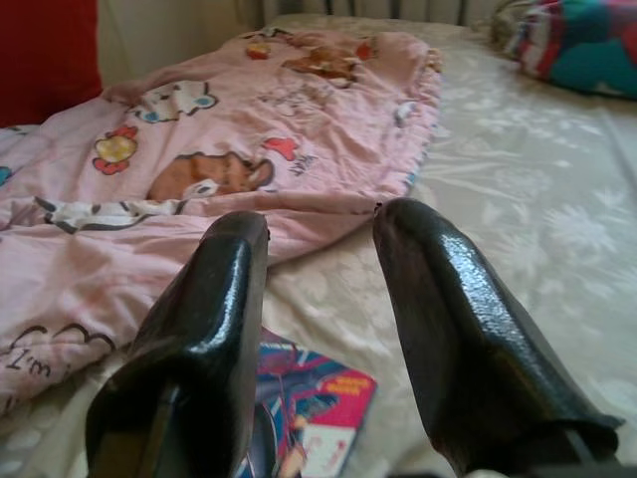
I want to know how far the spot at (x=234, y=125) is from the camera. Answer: 71.0 cm.
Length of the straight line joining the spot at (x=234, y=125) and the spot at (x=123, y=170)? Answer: 20.2 cm.
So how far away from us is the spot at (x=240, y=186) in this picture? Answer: 56.2 cm.
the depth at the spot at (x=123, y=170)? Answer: 61.3 cm.
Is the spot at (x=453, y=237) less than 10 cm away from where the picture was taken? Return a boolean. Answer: True
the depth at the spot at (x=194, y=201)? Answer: 52.0 cm.
